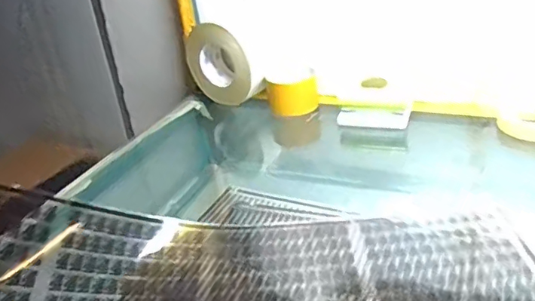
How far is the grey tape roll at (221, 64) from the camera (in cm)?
84.4
